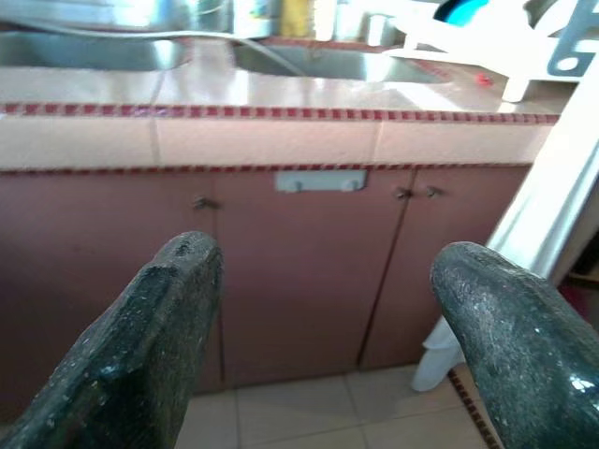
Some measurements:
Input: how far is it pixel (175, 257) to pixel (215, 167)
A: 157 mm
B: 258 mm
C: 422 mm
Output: C
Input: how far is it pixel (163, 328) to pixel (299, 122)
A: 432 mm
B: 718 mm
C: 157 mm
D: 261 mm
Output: A
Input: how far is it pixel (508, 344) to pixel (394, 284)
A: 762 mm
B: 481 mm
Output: A
